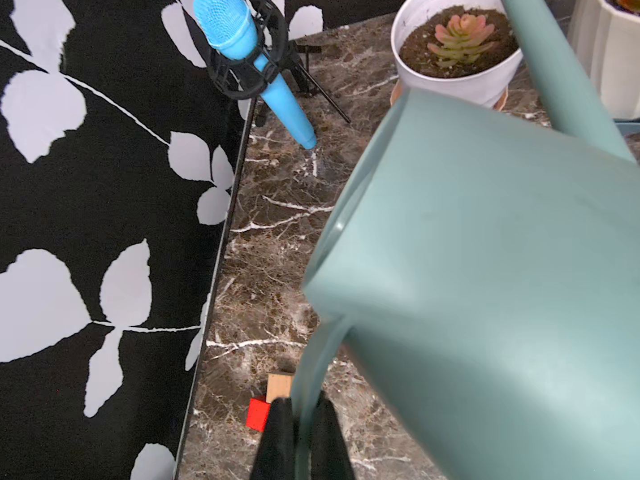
Q: Depth reading at point <495, 104> in centimeters?
A: ~37 cm.
Q: I'm trying to figure out if point <247, 313> or point <505, 288> is closer to the camera. Which?
A: Point <505, 288>.
Q: Point <71, 206> from point <208, 281>, distance in centimeters?
A: ~22 cm.
Q: How long would a straight line from point <213, 448> to point <490, 253> be in centimeters?
A: ~43 cm.
Q: Find the distance between point <490, 253> and the camera. Answer in centimeters.
A: ~7 cm.
